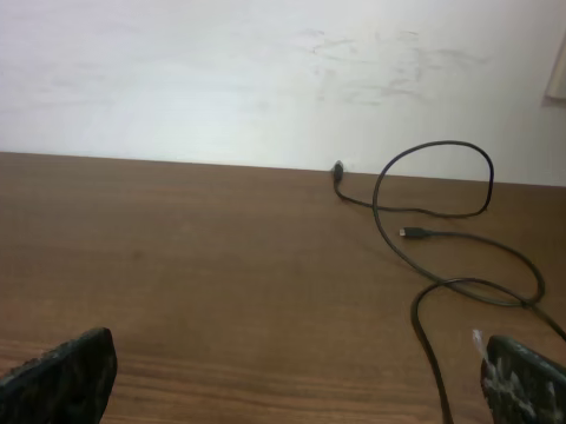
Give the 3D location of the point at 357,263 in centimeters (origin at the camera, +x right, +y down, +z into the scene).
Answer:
(8.2, 5.6, 41.2)

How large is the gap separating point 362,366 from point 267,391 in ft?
0.25

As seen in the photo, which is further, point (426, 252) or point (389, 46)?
point (389, 46)

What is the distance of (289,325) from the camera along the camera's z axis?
1.088ft

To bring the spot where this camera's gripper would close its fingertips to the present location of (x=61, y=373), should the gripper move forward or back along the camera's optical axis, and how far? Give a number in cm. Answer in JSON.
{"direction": "back", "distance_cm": 1.8}

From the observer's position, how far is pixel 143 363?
297 mm

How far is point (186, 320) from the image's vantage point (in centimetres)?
33.6

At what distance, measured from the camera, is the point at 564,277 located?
1.296 feet

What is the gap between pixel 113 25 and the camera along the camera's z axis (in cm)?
55.4

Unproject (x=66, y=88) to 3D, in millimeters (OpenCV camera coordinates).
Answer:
(-335, -192, 607)

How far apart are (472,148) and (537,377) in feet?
1.93

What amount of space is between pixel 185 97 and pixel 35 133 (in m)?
0.27

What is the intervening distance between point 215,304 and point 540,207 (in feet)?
1.58

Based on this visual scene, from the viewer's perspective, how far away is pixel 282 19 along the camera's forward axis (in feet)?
1.72

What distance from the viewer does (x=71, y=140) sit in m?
0.65

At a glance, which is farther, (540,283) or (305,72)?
(305,72)

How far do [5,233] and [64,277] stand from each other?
0.417 feet

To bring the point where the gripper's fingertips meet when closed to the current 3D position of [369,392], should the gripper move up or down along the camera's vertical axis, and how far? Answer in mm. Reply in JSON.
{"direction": "down", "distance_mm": 98}

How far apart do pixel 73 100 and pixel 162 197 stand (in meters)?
0.24

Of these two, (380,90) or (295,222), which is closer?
(295,222)

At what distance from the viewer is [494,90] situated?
1.772 feet

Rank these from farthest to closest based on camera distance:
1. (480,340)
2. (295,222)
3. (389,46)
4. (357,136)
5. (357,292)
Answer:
(357,136) → (389,46) → (295,222) → (357,292) → (480,340)

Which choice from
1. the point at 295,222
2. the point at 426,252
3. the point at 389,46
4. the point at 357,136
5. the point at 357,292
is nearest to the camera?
the point at 357,292

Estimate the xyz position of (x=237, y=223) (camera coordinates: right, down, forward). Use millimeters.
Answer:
(-55, 14, 479)

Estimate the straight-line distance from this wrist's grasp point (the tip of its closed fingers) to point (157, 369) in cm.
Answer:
23.7

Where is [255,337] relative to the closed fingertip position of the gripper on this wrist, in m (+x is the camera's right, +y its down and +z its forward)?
(-0.027, 0.070, 0.226)

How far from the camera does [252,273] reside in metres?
0.39
